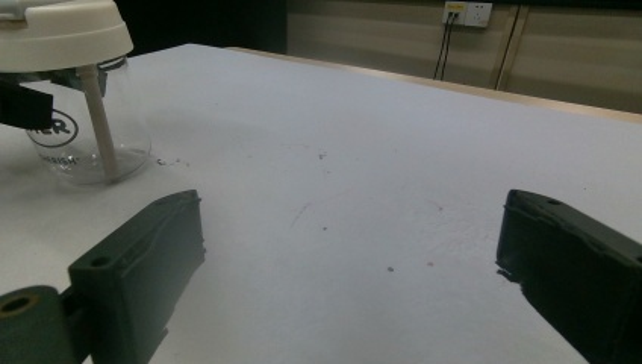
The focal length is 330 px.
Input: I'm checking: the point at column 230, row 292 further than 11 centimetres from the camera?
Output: yes
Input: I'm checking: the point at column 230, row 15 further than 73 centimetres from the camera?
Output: yes
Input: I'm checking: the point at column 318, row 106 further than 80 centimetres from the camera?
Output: no
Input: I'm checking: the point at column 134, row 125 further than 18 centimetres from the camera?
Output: yes
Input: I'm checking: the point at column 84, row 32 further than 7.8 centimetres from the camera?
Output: yes
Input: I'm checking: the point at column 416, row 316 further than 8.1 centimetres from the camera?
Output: yes
